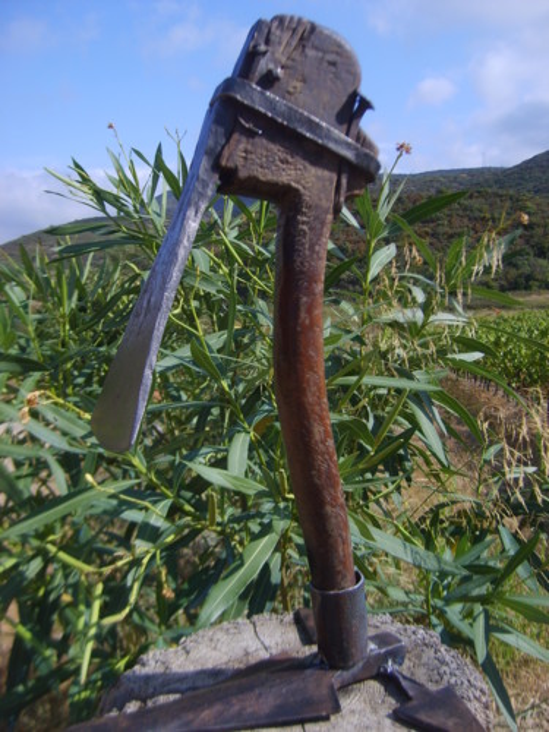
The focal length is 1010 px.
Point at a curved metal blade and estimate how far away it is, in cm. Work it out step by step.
Pixel: (160, 296)
Opposite edges: (107, 448), (224, 103)
Size in pixels = √((224 − 107)² + (448 − 103)²) = 364 px
Real size ≈ 21.1 cm
Distance from the camera = focal length × real size / size in pixels = 1010 × 21.1 / 364 = 58.5 cm
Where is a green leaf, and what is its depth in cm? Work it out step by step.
Pixel: (404, 549)
Opposite edges: (349, 514), (464, 573)
Size in pixels = √((464 − 349)² + (573 − 514)²) = 129 px
Real size ≈ 11.0 cm
Distance from the camera = focal length × real size / size in pixels = 1010 × 11.0 / 129 = 86.1 cm
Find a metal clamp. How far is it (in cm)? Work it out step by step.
Pixel: (300, 120)
Opposite edges: (221, 82), (378, 161)
Size in pixels = √((378 − 221)² + (161 − 82)²) = 176 px
Real size ≈ 10.4 cm
Distance from the camera = focal length × real size / size in pixels = 1010 × 10.4 / 176 = 59.7 cm
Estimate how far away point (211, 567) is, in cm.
100.4
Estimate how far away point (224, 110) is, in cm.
58.5
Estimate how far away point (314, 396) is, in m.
0.642
